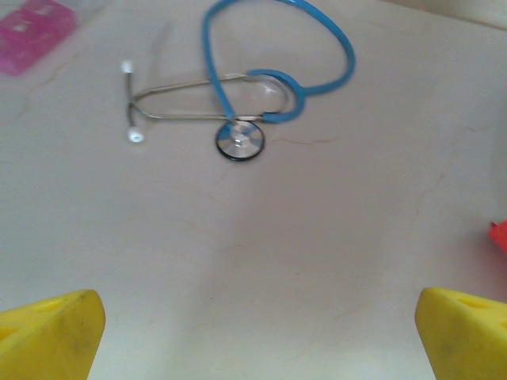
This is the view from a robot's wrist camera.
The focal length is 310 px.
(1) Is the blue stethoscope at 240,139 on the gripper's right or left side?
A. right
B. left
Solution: B
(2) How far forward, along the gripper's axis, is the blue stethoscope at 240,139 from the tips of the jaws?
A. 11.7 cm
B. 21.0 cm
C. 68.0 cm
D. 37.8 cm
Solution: B
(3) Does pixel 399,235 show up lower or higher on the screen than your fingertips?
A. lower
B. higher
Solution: B
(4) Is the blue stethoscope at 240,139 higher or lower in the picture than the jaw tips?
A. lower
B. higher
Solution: B
